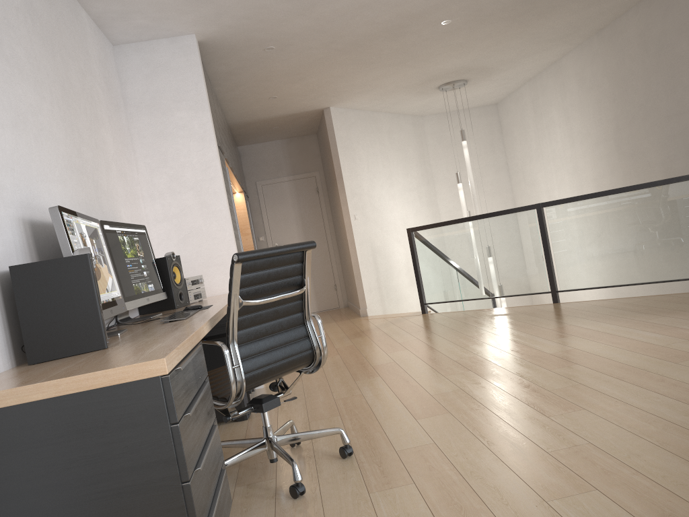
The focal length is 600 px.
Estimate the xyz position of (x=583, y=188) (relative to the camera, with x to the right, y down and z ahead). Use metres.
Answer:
(2.92, -0.86, 7.32)

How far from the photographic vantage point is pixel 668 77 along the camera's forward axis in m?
5.47

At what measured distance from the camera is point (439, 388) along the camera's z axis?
358 centimetres

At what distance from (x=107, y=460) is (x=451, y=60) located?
5891 mm

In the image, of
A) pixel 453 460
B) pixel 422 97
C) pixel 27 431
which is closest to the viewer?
pixel 27 431

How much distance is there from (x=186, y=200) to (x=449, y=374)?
2283mm

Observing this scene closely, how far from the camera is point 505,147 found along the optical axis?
940 cm

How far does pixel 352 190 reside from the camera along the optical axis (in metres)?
7.70

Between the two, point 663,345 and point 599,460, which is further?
point 663,345

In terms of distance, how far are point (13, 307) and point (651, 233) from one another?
5.07m

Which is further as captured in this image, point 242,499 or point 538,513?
point 242,499

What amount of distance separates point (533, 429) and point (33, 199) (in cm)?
231

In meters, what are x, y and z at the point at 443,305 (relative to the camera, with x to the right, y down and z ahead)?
(1.20, 0.57, 7.22)

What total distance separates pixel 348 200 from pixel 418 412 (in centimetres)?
470

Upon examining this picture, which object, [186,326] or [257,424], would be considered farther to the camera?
[257,424]

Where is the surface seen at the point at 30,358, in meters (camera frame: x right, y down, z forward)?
(-1.01, 0.32, 1.92)

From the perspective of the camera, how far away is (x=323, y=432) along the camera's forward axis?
8.74 ft

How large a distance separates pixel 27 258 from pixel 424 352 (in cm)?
316

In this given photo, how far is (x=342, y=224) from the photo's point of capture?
310 inches

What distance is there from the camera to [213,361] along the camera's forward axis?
3634 mm

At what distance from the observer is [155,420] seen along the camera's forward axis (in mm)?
1501

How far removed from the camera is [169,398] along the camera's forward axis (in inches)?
59.6

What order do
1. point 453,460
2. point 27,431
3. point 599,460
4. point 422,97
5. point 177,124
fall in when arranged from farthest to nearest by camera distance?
point 422,97 > point 177,124 > point 453,460 > point 599,460 > point 27,431
